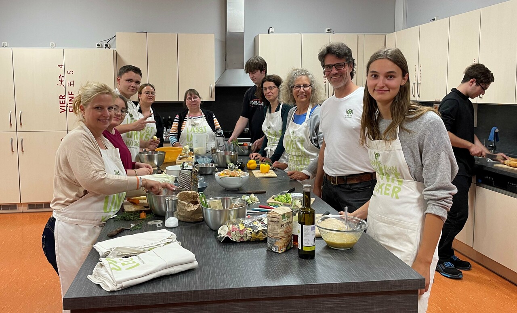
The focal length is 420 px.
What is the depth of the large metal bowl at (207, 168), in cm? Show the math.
Edge pixels: (196, 167), (216, 167)
Real size ≈ 14.6 cm
Size in pixels = 216 - 196 = 20 px
Depth = focal length · real size / size in pixels = 420 · 14.6 / 20 = 306.6 cm
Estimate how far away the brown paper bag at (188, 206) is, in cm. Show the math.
Edge pixels: (190, 191), (190, 222)
Real size ≈ 14.1 cm
Size in pixels = 222 - 191 = 31 px
Depth = focal length · real size / size in pixels = 420 · 14.1 / 31 = 191.0 cm
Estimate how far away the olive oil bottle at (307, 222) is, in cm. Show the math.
Edge pixels: (306, 184), (306, 259)
Real size ≈ 26.0 cm
Size in pixels = 259 - 184 = 75 px
Depth = focal length · real size / size in pixels = 420 · 26.0 / 75 = 145.6 cm
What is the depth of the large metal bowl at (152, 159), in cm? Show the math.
Edge pixels: (136, 156), (164, 157)
Real size ≈ 22.2 cm
Size in pixels = √((164 - 136)² + (157 - 156)²) = 28 px
Depth = focal length · real size / size in pixels = 420 · 22.2 / 28 = 333.0 cm
